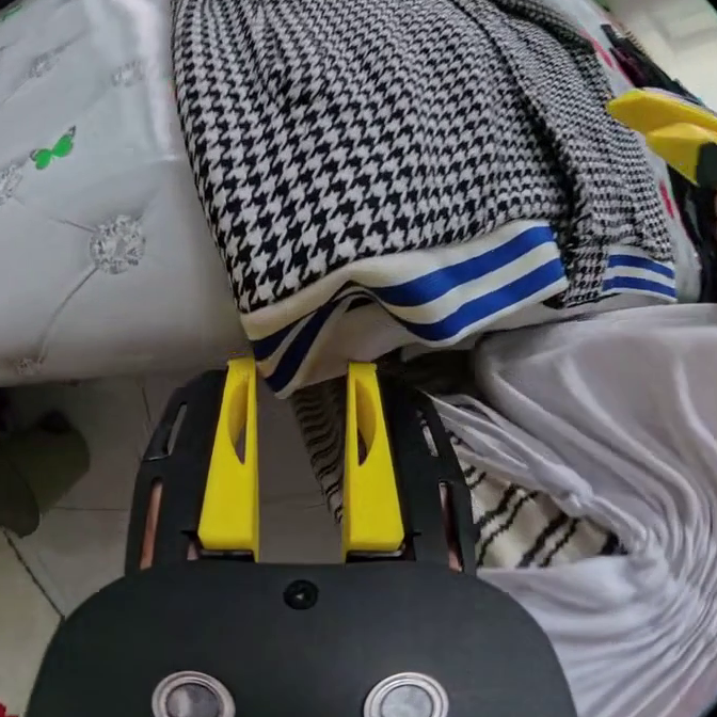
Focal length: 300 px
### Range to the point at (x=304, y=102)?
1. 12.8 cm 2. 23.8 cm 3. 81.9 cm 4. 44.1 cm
1.

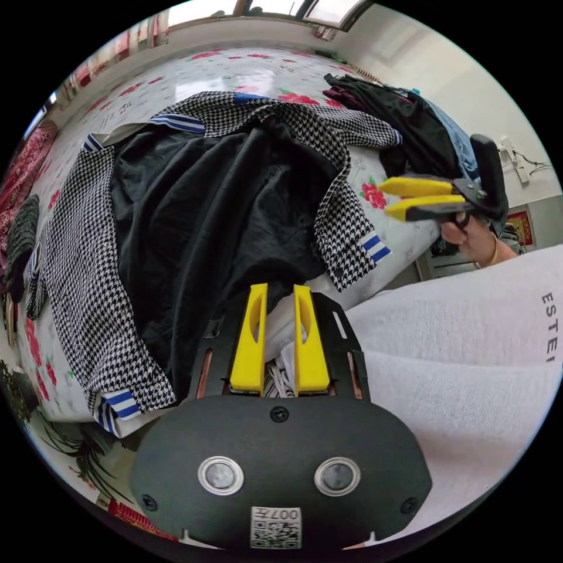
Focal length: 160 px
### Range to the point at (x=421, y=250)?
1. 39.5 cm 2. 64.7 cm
1.

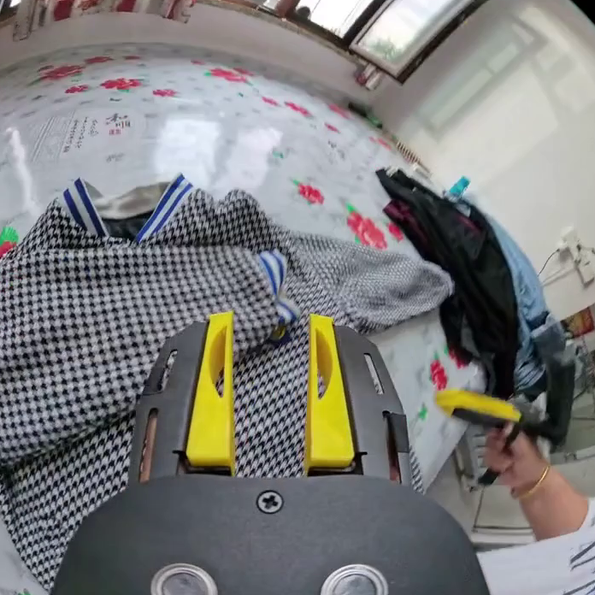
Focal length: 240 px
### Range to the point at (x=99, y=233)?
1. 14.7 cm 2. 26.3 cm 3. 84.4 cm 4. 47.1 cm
2.

